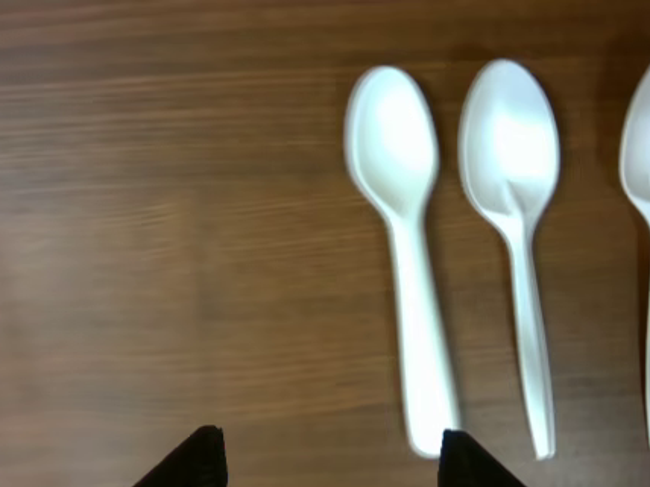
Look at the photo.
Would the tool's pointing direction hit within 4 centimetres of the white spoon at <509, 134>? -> No
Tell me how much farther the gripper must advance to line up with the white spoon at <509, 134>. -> About 5 inches, forward only.
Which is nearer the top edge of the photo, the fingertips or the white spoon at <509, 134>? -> The white spoon at <509, 134> is closer to the top edge than the fingertips.
